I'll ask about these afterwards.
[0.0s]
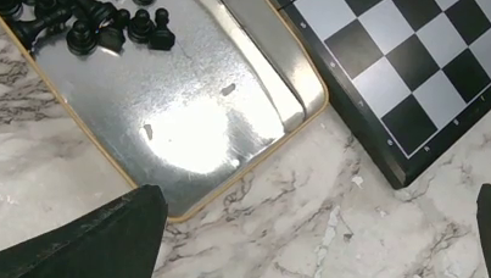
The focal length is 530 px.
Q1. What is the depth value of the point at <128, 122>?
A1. 32.4 cm

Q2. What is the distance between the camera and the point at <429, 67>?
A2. 35.5 cm

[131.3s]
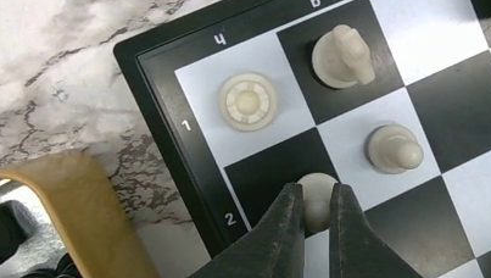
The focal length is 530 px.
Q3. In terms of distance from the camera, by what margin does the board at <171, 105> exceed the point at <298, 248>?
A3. 5.9 cm

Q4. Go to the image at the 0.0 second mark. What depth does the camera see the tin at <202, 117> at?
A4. 33.2 cm

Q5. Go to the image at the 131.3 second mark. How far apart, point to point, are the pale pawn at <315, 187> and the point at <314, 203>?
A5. 0.8 cm

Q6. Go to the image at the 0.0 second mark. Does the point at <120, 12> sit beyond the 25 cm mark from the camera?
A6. yes

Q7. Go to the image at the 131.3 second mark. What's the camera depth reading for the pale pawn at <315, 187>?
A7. 16.0 cm

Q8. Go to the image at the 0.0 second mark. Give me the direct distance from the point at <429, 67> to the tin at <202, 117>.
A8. 16.0 cm

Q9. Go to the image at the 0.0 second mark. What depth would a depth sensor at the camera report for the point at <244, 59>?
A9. 34.3 cm

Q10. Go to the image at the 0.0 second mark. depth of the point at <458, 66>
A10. 36.1 cm

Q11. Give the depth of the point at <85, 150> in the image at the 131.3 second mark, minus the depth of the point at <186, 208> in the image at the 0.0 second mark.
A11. -13.6 cm

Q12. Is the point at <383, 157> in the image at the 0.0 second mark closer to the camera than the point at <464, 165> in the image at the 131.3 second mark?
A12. no

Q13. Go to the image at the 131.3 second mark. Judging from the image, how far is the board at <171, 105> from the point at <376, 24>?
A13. 6.9 cm

